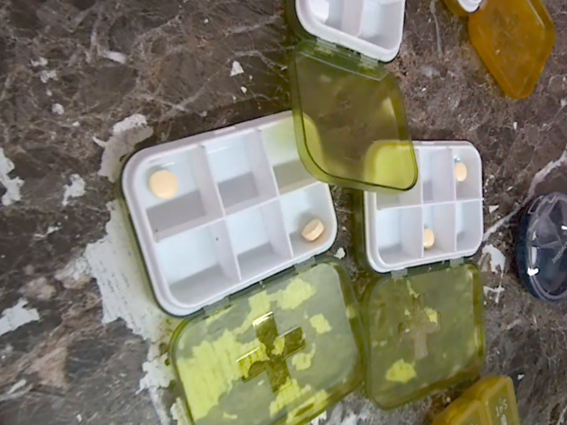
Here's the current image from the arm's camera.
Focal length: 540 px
> Is the camera more than 120 mm away from point (184, 223)?
Yes
> Guess how far point (195, 195) is from the lens. Measure in mm.
233 mm
> What's the distance to point (80, 94) from the camera position? Measure in mm.
228 mm
> need distance point (510, 162) to point (466, 24)
Measure in mm.
96 mm
